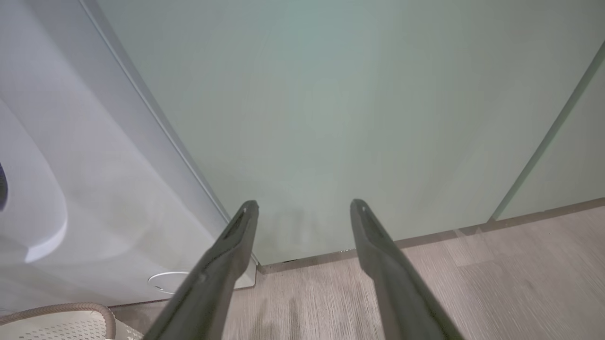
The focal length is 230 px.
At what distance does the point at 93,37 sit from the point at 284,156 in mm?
184

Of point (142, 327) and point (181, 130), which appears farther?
point (142, 327)

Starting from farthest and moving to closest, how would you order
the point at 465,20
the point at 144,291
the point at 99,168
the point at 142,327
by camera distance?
the point at 142,327
the point at 144,291
the point at 99,168
the point at 465,20

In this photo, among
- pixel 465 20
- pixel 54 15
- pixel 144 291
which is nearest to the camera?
pixel 54 15

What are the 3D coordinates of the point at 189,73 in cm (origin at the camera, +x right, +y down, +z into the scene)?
(-9.4, -9.6, 18.7)

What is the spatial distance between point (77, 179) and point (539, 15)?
0.464m

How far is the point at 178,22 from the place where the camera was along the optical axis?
0.162 meters

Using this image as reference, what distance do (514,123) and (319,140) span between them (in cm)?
23.8

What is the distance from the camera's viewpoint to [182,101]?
0.666 ft

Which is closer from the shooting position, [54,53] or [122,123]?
[54,53]

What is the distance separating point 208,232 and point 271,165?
0.469 feet

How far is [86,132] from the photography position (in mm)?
196

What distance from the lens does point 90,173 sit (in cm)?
22.7

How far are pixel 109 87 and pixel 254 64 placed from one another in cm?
12.0

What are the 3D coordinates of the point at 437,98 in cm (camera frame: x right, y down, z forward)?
(13.7, -9.3, 23.3)

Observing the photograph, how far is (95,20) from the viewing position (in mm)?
158

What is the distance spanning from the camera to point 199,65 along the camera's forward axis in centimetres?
18.5

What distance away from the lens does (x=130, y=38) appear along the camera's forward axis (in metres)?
0.164

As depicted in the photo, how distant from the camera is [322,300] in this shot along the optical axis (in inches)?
18.46

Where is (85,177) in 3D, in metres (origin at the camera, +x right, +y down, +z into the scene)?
(-0.224, -0.013, 0.230)

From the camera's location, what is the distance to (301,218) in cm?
34.6

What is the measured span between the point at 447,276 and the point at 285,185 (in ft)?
1.307

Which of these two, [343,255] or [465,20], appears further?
[343,255]
